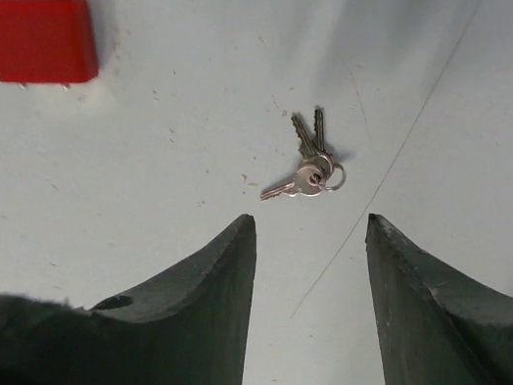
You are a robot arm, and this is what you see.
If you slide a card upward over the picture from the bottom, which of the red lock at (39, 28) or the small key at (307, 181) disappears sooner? the small key
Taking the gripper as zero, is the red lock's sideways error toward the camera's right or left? left
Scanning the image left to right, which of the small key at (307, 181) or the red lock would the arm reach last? the small key
